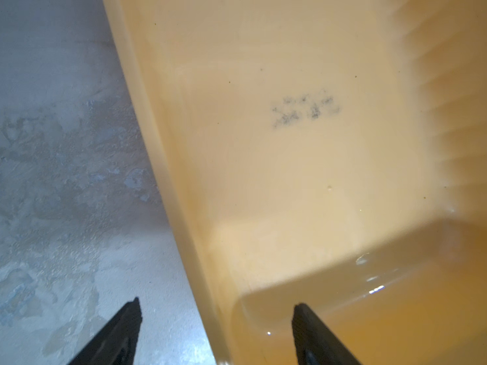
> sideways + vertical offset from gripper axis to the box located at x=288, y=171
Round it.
Right: 5 cm and up: 2 cm
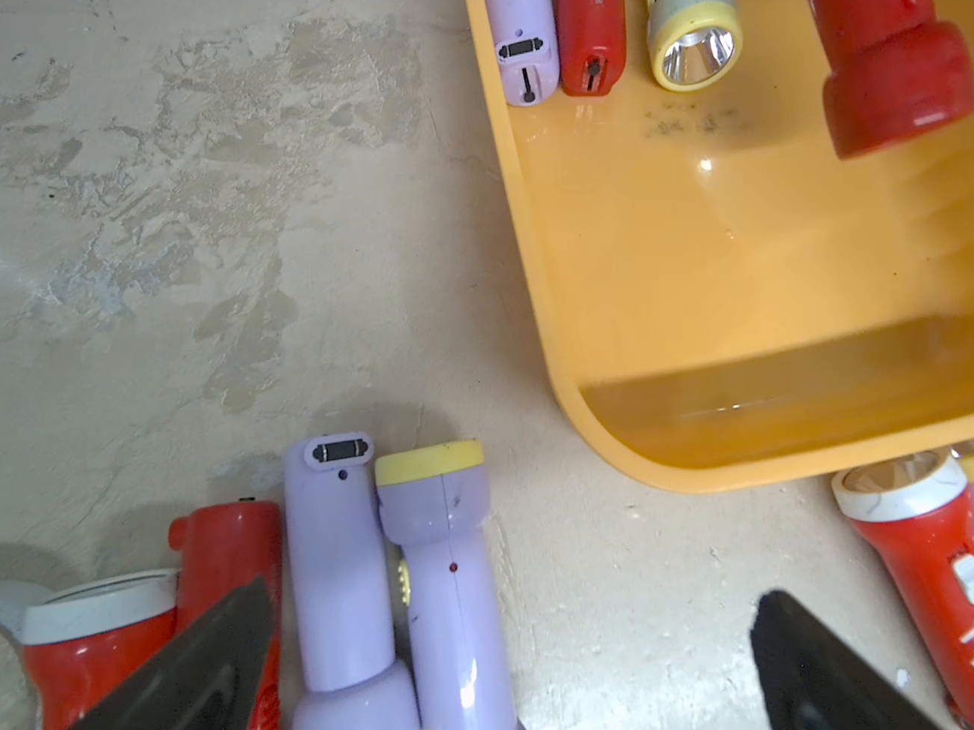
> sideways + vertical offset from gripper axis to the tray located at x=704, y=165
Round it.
Right: 10 cm and up: 4 cm
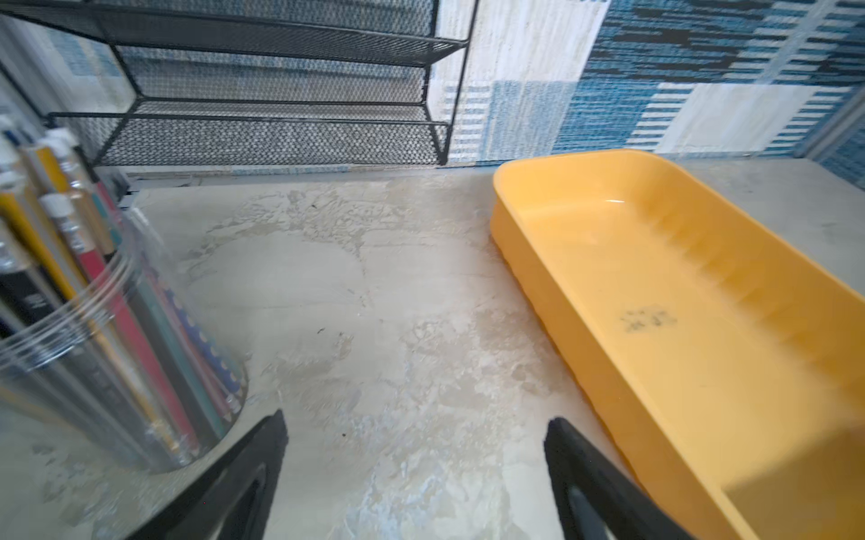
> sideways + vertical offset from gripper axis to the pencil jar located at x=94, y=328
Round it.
Left: 13 cm and up: 1 cm
